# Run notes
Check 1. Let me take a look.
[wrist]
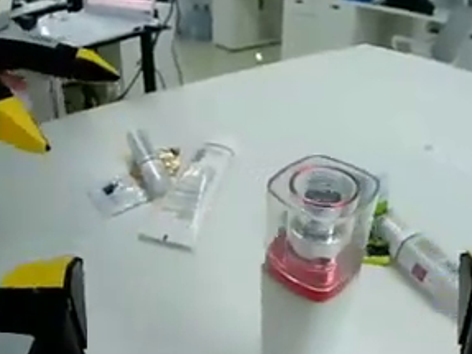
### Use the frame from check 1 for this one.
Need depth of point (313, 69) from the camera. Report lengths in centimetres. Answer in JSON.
{"estimate_cm": 81.5}

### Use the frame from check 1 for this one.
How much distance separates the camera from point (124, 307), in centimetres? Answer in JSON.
{"estimate_cm": 27.4}

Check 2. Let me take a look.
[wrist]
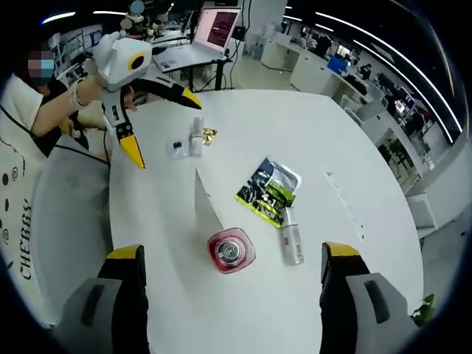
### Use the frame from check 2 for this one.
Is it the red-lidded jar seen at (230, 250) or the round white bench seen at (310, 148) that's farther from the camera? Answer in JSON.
{"estimate": "round white bench"}

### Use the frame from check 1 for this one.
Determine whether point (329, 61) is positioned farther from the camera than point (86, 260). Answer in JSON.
{"estimate": true}

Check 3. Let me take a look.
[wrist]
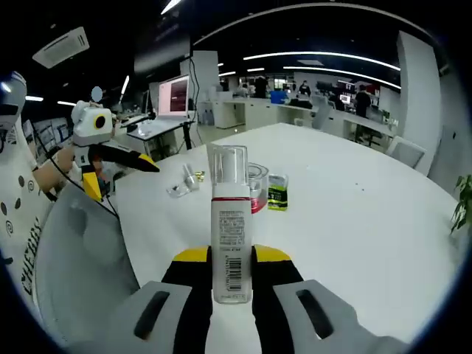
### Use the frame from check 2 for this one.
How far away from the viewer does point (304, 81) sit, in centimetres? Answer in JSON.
{"estimate_cm": 212.3}

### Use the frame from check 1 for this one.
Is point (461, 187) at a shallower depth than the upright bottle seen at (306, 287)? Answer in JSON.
{"estimate": false}

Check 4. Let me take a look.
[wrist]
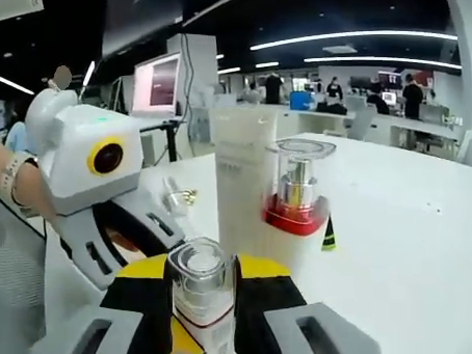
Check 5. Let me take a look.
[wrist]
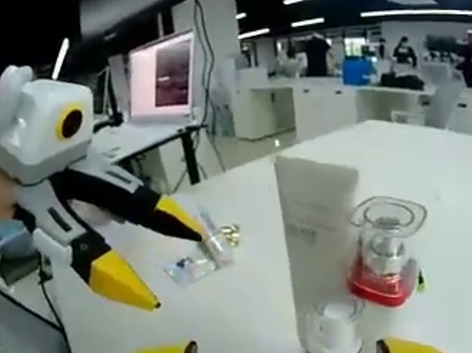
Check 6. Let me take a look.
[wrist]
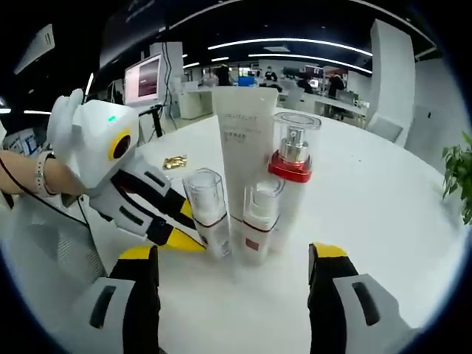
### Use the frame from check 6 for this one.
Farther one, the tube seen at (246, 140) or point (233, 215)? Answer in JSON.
{"estimate": "point (233, 215)"}

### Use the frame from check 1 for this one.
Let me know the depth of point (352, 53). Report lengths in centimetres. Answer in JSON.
{"estimate_cm": 97.0}

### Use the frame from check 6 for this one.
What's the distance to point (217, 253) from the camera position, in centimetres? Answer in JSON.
{"estimate_cm": 16.8}

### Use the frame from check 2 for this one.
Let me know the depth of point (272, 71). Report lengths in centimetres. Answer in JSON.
{"estimate_cm": 277.1}

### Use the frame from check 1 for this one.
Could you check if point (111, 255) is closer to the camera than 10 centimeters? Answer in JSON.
{"estimate": false}

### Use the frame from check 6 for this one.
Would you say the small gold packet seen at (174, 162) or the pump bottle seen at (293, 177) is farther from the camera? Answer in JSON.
{"estimate": "small gold packet"}

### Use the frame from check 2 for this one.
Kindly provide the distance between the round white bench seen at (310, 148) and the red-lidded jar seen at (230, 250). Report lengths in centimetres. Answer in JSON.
{"estimate_cm": 45.1}

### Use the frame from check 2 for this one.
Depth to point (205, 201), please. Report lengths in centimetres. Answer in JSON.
{"estimate_cm": 13.5}

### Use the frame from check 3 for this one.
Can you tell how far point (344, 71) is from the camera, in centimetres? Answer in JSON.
{"estimate_cm": 311.9}

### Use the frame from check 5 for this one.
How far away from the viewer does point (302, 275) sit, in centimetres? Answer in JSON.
{"estimate_cm": 19.6}

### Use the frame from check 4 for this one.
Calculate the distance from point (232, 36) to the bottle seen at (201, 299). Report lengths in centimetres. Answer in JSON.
{"estimate_cm": 553.8}

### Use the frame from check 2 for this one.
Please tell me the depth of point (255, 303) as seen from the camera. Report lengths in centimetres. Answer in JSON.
{"estimate_cm": 22.0}

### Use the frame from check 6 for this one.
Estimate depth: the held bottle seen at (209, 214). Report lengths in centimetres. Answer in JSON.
{"estimate_cm": 12.7}

